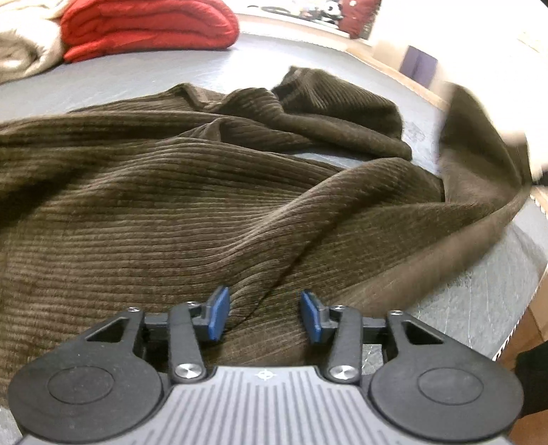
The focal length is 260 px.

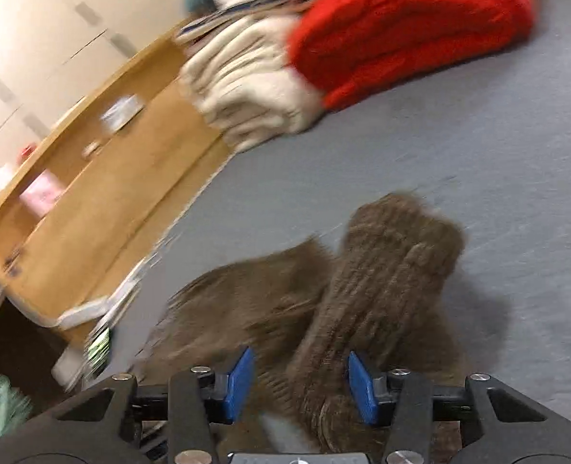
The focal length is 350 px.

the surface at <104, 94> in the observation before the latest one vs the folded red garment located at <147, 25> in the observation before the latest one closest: the surface at <104, 94> in the observation before the latest one
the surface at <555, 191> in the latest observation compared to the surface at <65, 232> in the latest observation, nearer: the surface at <555, 191> in the latest observation
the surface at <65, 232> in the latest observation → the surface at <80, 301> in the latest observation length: 0.253 meters
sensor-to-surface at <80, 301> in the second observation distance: 1.136 meters
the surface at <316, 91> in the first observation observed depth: 0.357 meters
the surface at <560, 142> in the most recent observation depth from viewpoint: 0.270 meters
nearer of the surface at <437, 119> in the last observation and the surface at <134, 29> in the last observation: the surface at <437, 119> in the last observation
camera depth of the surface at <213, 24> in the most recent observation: 1.024 meters
